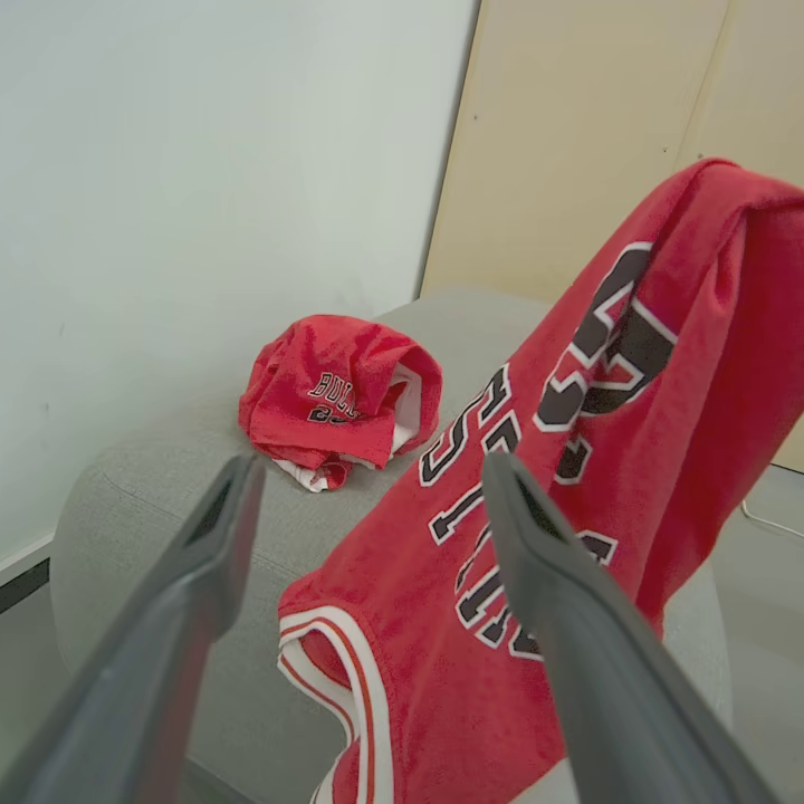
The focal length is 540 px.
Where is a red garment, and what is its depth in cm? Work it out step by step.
Position in the image: (345, 381)
Opposite edges: (291, 326), (386, 463)
Apparent span = sqrt((386 - 291)^2 + (463 - 326)^2) = 167 px
Real span ≈ 14.0 cm
Distance from the camera = focal length * real span / apparent span = 540 * 14.0 / 167 = 45.3 cm
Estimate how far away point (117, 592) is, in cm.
43.1
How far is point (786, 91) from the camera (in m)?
1.11
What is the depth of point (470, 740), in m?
0.23
